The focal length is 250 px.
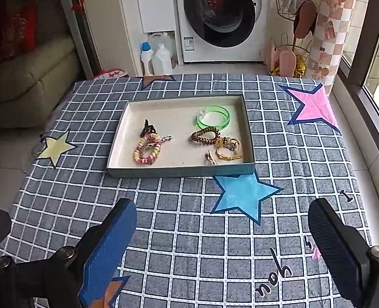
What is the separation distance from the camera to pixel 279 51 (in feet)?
4.510

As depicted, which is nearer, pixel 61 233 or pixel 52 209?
pixel 61 233

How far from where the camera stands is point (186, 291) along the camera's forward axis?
0.347 m

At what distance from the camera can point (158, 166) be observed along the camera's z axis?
50.3 centimetres

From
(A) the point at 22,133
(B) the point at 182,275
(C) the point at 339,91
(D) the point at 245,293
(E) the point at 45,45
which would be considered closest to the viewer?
(D) the point at 245,293

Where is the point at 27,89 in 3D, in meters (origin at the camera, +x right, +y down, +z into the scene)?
(-0.903, -0.329, 1.111)

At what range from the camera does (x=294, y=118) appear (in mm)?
549

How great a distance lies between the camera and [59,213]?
0.456 m

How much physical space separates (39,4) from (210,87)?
5.210 feet

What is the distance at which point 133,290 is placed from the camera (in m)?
0.354

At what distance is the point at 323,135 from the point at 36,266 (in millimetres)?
572

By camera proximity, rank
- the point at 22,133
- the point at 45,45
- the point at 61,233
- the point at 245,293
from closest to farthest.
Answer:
the point at 245,293 < the point at 61,233 < the point at 45,45 < the point at 22,133

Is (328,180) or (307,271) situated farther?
(328,180)

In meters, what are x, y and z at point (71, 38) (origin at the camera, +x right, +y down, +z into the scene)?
(-0.784, -0.714, 1.333)

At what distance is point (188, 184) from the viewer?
0.472 m

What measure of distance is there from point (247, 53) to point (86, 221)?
5.055 feet

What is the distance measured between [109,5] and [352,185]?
4.464 feet

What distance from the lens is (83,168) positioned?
0.525 metres

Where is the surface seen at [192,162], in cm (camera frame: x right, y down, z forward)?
(0.6, 1.6, 50.0)

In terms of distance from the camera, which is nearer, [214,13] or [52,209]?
[52,209]

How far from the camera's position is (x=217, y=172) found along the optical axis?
46.5cm

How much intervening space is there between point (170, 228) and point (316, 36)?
1.147m

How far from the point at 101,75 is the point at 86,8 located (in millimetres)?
423
